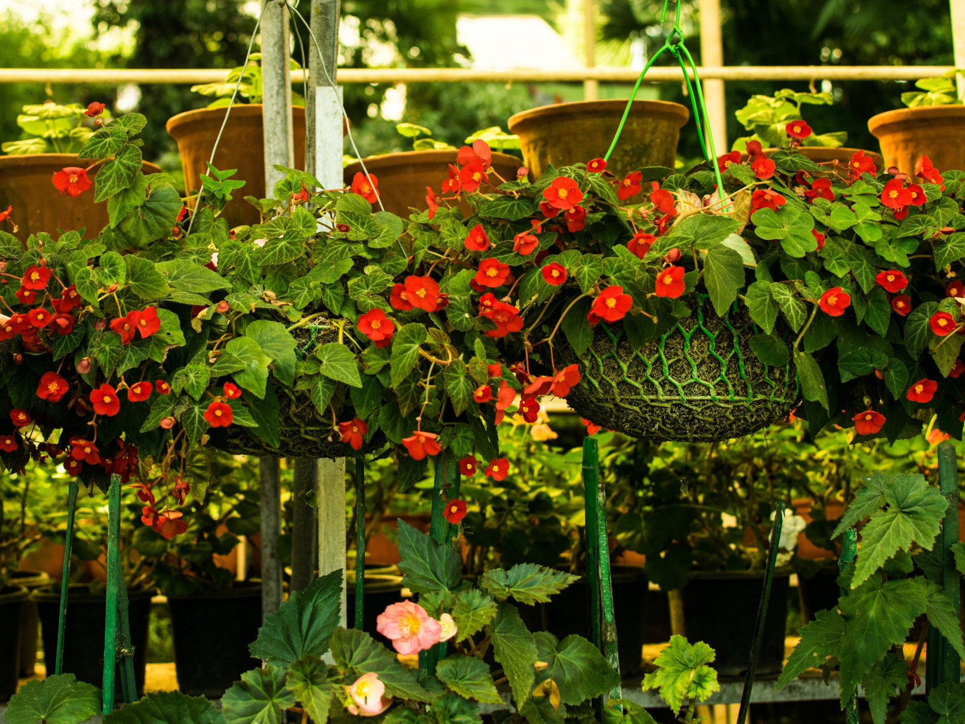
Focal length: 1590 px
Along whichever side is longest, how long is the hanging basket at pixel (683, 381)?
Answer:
0.31 m
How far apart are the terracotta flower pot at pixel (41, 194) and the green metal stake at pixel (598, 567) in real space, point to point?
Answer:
1.11 m
